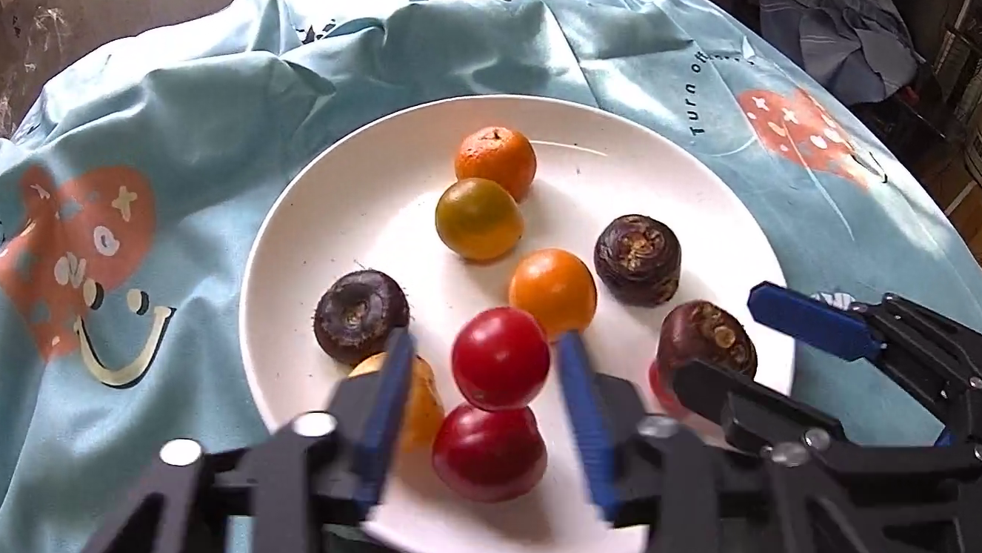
Input: How far should the jaws open to grab the glossy red tomato?
A: 54 millimetres
B: 6 millimetres
C: 12 millimetres
D: 26 millimetres
Output: D
Input: Estimate the real-world distance between the smooth round white plate at [306, 227] and the glossy red tomato at [499, 358].
A: 93 millimetres
B: 143 millimetres
Output: B
